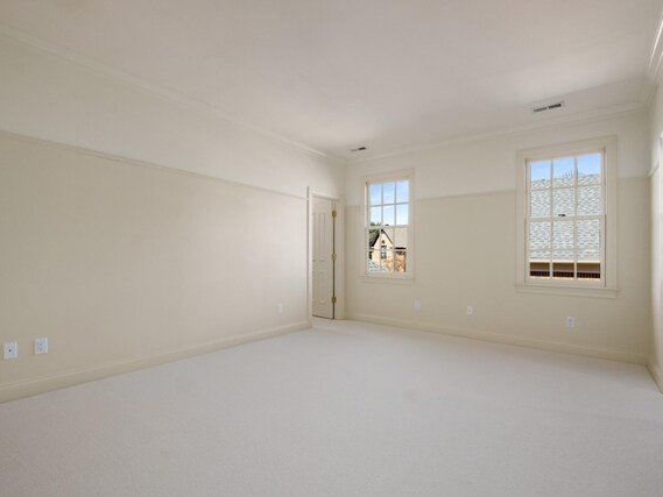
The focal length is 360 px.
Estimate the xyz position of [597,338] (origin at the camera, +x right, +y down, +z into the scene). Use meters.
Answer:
(3.04, 1.02, 3.94)

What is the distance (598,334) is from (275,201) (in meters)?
4.31

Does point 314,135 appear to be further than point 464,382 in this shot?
Yes

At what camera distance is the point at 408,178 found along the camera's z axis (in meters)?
5.64

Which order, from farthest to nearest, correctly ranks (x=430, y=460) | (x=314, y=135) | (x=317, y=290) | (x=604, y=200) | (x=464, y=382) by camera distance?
1. (x=317, y=290)
2. (x=314, y=135)
3. (x=604, y=200)
4. (x=464, y=382)
5. (x=430, y=460)

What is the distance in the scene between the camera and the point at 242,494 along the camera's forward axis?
172cm

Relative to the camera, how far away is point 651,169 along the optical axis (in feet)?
11.6

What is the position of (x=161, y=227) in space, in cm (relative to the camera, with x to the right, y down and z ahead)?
(-177, -22, 380)

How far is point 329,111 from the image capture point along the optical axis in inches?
163

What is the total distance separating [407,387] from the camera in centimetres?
309

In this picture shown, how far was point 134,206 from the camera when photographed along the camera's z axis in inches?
141

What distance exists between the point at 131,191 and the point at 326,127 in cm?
243

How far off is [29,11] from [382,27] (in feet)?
8.15

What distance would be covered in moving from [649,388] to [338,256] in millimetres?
4352

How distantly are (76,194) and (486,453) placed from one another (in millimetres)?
3717

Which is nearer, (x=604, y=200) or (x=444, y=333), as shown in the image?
(x=604, y=200)

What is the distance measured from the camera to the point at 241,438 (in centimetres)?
225

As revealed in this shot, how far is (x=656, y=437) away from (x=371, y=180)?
4.75 meters

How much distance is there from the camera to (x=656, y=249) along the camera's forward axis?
3.28 metres

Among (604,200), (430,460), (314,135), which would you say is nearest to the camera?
(430,460)

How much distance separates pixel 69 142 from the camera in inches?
125

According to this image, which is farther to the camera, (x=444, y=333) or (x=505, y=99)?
(x=444, y=333)

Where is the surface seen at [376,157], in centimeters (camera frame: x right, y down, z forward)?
(77, -152, 594)
